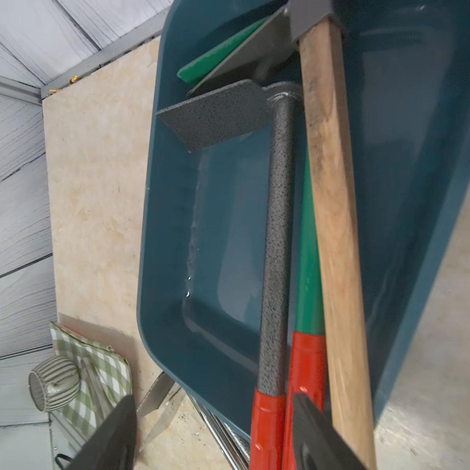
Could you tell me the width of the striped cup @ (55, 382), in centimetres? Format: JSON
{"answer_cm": 11.2}
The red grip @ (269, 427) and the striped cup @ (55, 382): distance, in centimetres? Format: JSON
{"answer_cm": 49.8}
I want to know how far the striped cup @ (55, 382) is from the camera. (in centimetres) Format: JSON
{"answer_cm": 51.7}
